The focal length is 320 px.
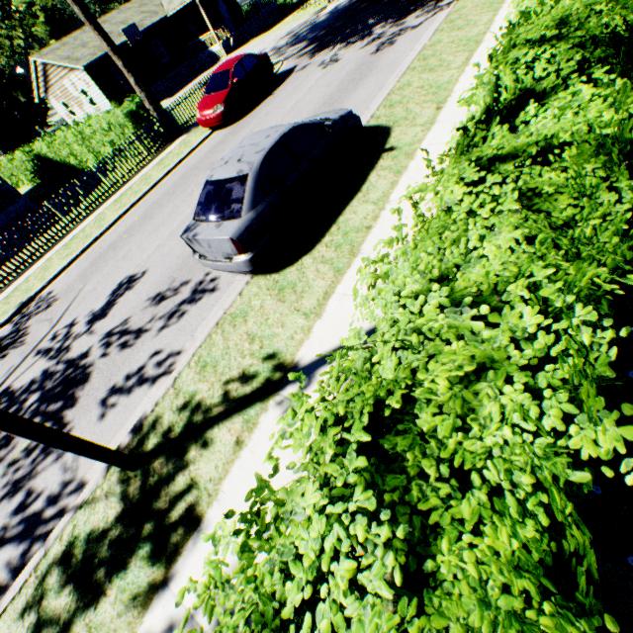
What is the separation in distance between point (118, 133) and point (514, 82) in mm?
18744

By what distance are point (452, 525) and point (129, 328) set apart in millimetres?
7303

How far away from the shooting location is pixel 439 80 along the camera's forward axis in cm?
807

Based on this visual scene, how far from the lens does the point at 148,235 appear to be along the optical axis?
9.79 metres

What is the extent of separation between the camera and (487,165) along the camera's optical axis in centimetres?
262

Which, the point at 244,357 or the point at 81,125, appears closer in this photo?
the point at 244,357

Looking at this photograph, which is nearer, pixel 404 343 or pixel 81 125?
pixel 404 343

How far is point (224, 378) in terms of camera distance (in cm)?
474

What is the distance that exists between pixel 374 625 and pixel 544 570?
2.16 feet

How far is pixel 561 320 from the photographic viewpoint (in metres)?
1.57

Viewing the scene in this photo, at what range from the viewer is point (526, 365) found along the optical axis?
2.03m

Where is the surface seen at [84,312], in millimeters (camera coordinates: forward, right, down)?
(8281, -6069, -116)

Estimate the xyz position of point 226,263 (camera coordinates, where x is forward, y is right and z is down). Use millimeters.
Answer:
(5707, -1632, -954)

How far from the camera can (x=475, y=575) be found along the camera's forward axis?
3.64 ft

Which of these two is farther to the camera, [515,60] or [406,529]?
[515,60]

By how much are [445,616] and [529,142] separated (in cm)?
303

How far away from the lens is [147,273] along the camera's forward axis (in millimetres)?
8195

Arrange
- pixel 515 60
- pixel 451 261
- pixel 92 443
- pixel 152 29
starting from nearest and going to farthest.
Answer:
pixel 451 261
pixel 515 60
pixel 92 443
pixel 152 29

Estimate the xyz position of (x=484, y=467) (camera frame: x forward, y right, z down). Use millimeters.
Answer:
(1578, 836, 752)

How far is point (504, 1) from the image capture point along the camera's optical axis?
31.7 feet

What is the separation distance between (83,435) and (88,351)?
2.30 m

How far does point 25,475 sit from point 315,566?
260 inches

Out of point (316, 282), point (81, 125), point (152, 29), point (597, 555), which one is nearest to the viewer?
point (597, 555)
